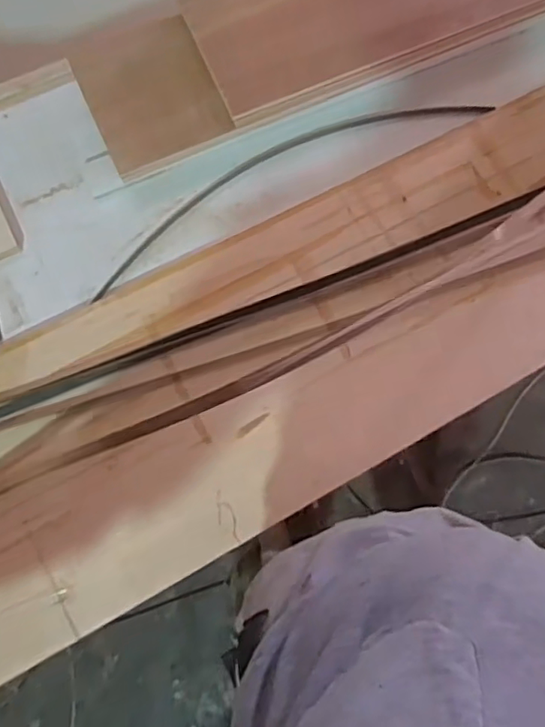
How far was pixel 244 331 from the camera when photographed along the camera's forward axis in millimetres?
706

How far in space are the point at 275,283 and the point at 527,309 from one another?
312mm

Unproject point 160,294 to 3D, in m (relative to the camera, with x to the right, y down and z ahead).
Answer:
(-0.132, -0.088, 0.702)

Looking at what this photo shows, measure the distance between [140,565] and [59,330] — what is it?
0.275 m

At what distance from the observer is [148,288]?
0.705 meters

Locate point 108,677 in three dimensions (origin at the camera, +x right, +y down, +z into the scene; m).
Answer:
(-0.354, 0.664, 1.419)

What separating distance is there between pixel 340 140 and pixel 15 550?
2.022 feet

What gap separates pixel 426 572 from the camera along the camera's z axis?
38.9cm

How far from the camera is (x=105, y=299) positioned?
0.706 m

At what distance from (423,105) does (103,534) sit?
65.2cm

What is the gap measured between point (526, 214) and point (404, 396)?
0.882 ft

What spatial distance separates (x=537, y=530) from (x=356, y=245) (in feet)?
3.422

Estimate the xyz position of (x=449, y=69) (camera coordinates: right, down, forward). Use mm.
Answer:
(235, -394, 738)

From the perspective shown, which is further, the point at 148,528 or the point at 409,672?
the point at 148,528

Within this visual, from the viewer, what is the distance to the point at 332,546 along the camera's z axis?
0.547 m

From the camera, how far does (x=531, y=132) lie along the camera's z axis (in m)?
0.754

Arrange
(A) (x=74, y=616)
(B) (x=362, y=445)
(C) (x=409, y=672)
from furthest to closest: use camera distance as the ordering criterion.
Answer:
1. (B) (x=362, y=445)
2. (A) (x=74, y=616)
3. (C) (x=409, y=672)

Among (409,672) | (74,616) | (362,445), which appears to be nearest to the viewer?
(409,672)

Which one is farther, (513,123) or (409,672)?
(513,123)

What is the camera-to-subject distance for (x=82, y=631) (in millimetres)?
644

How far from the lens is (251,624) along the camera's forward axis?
54.2 cm

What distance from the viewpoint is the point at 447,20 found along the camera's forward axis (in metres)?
0.703
